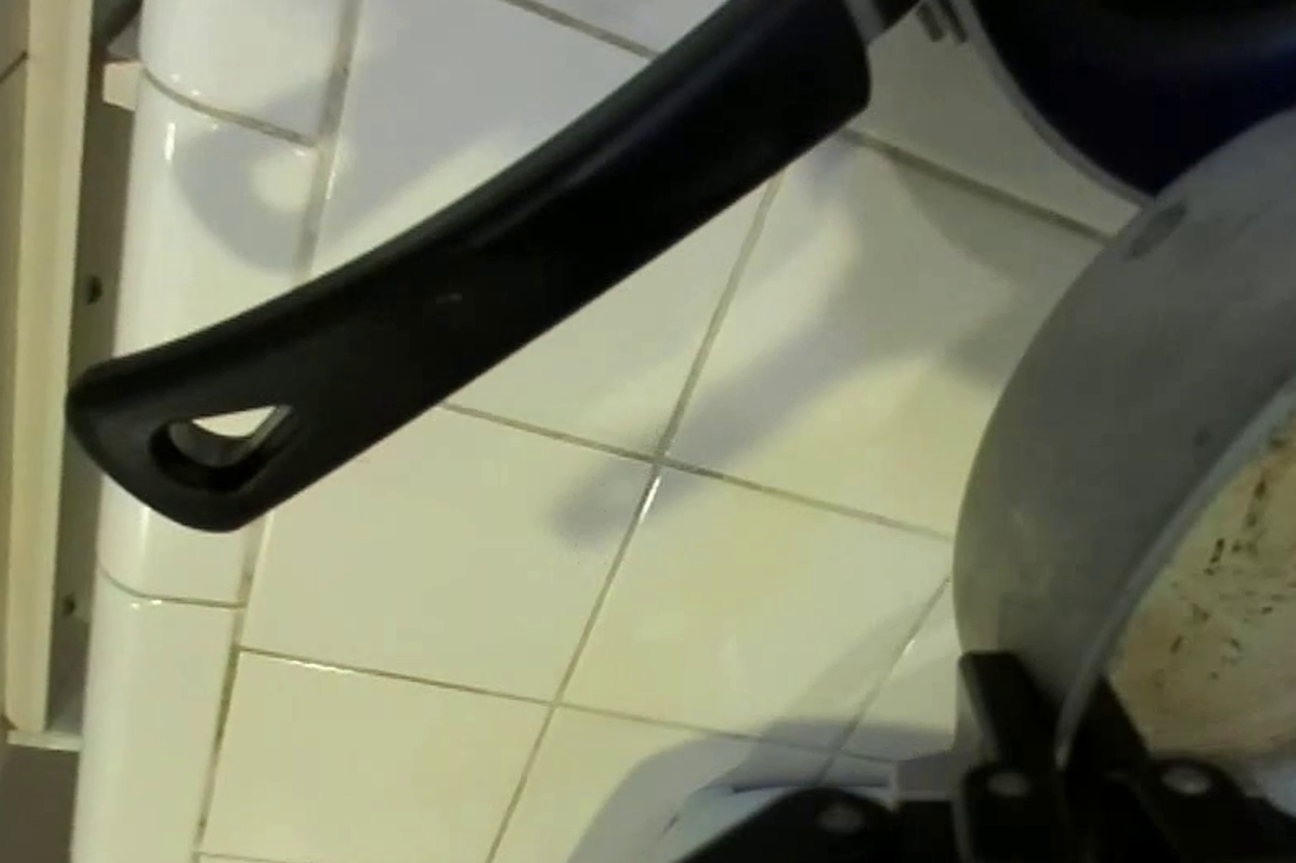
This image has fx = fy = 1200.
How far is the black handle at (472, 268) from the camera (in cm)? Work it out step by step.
Real size ≈ 15.3 cm
Edge pixels: (114, 477), (865, 41)
Size in the image = √((865 − 114)² + (477 − 41)²) = 868 px
Distance from the camera = focal length × real size / size in the image = 1200 × 15.3 / 868 = 21.2 cm
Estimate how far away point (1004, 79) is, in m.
0.221
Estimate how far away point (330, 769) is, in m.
0.439
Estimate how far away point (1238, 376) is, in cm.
12.9
